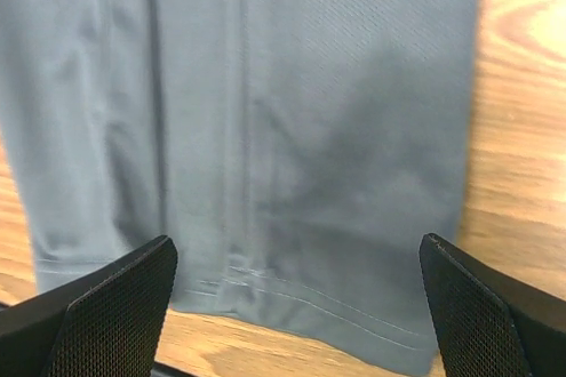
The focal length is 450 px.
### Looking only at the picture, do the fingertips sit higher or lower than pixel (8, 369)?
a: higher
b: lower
a

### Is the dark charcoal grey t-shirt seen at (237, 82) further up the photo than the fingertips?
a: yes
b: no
a

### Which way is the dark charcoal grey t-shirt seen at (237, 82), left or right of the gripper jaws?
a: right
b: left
b

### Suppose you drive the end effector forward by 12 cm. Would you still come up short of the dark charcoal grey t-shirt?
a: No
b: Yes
a

